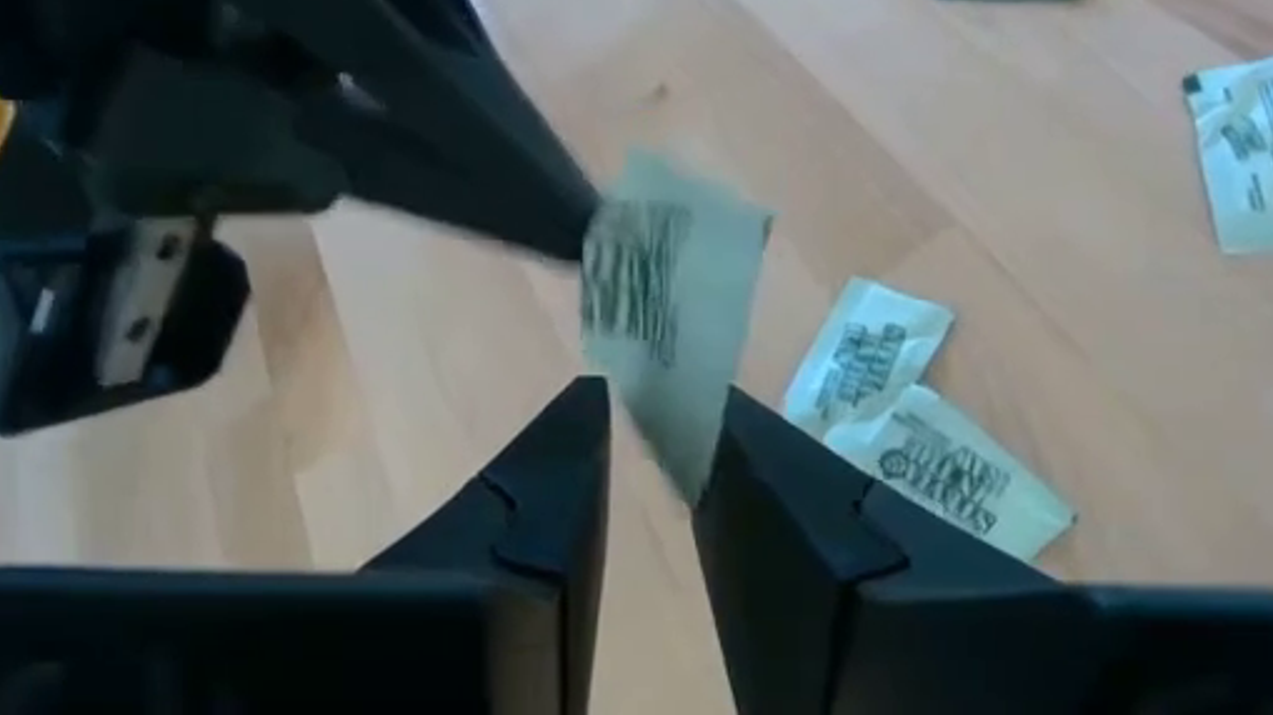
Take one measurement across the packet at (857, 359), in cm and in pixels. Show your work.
Physical span ≈ 3.2 cm
Opposite edges: (819, 337), (905, 387)
Span in pixels = √((905 − 819)² + (387 − 337)²) = 99 px
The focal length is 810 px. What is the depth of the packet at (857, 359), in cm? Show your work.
Depth = focal length × physical span ÷ span in pixels = 810 × 3.2 ÷ 99 = 26.2 cm
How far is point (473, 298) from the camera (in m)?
0.356
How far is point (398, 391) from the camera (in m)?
0.354
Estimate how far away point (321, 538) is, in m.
0.342
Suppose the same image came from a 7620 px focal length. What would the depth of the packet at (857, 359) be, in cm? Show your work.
Depth = focal length × physical span ÷ span in pixels = 7620 × 3.2 ÷ 99 = 246.3 cm
